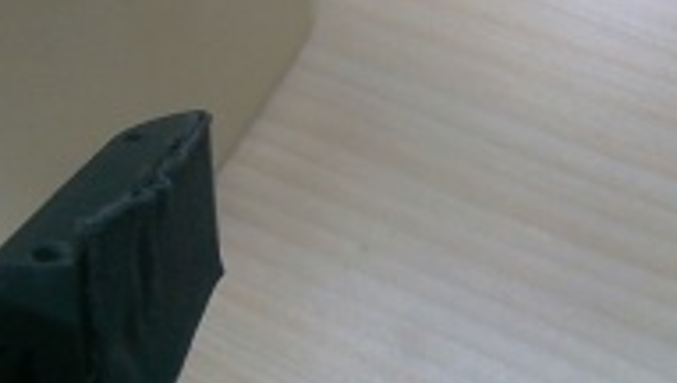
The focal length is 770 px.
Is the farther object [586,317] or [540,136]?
[540,136]

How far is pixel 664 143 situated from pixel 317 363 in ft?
0.412

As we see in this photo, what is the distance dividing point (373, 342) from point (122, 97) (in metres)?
0.092

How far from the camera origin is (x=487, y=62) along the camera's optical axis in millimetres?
257

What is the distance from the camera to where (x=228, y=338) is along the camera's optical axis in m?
0.219

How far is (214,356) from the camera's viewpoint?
217mm

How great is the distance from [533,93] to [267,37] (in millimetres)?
88

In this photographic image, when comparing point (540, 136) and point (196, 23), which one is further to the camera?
point (540, 136)

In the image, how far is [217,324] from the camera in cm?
22.2

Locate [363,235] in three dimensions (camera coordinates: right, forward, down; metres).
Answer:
(0.008, 0.230, 0.013)

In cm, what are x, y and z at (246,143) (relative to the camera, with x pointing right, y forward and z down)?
(-2.9, 25.0, -1.6)

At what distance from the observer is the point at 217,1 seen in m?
0.202

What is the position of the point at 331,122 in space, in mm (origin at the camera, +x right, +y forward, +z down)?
(-2, 251, -23)

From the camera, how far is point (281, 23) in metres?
0.243

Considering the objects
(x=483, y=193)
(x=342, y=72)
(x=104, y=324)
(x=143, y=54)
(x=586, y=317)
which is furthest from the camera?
(x=342, y=72)

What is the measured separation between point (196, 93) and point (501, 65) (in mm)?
104

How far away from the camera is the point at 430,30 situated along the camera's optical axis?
0.873 ft

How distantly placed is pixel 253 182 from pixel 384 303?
0.056 metres

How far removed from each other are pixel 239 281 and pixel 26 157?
7.6 centimetres

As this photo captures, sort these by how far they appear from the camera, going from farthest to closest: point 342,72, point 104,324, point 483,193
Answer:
point 342,72, point 483,193, point 104,324

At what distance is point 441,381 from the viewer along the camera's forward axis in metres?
0.208

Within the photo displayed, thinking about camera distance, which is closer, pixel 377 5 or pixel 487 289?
pixel 487 289

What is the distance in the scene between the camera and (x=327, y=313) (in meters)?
0.220
